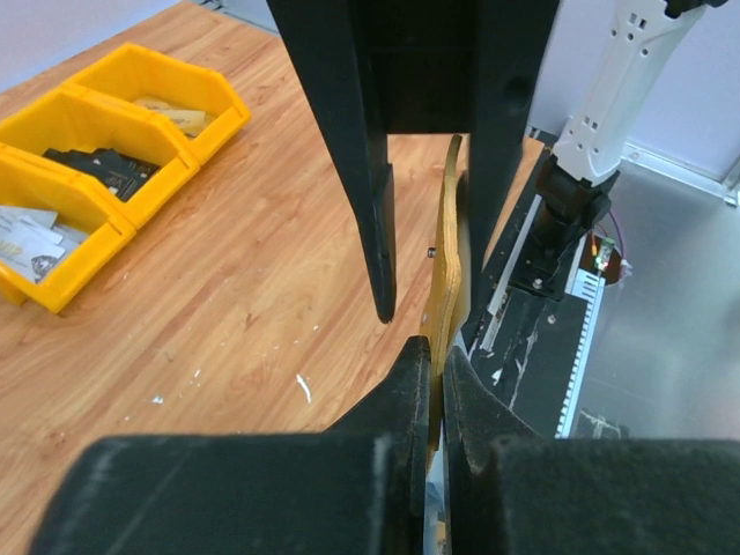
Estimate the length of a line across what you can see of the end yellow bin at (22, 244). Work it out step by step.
Actual size ≈ 13.5 cm
Endpoints: (6, 296), (47, 169)
Size in the image = sqrt((47 - 6)^2 + (296 - 169)^2) = 133 px
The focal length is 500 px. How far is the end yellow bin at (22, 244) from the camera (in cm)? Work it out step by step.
Distance = focal length * actual size / size in the image = 500 * 13.5 / 133 = 50.8 cm
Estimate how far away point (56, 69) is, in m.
0.73
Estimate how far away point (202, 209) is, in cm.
62.1
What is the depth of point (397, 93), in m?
0.16
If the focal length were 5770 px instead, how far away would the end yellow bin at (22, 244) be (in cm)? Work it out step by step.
Distance = focal length * actual size / size in the image = 5770 * 13.5 / 133 = 585.7 cm
